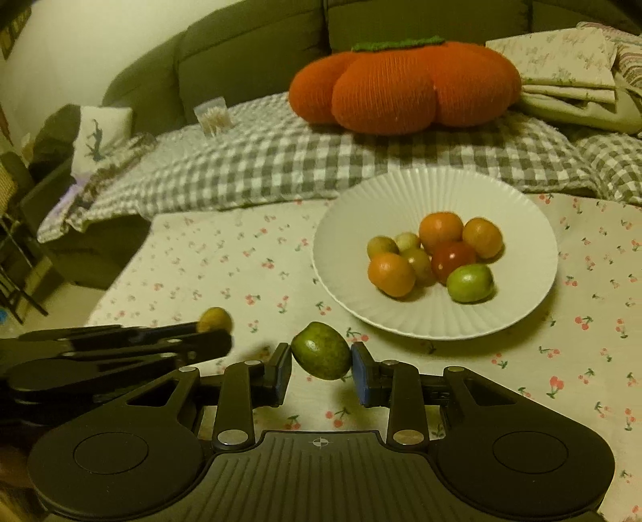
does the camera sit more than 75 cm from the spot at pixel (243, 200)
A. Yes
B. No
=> B. No
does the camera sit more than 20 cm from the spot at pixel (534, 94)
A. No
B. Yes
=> B. Yes
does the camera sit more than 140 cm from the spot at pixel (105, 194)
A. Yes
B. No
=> B. No
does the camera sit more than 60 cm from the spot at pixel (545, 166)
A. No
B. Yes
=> A. No
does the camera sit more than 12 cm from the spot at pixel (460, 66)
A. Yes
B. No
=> A. Yes
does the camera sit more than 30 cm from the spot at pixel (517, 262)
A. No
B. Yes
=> A. No
